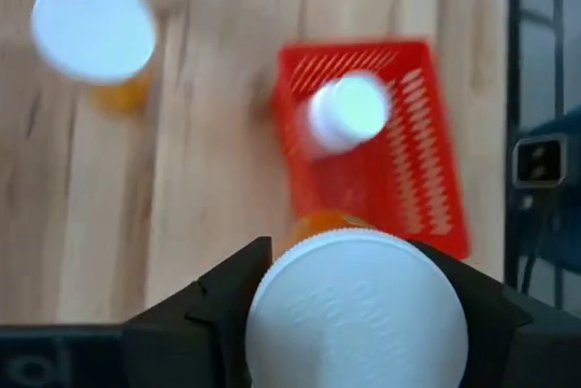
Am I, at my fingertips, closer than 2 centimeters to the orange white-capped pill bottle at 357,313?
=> No
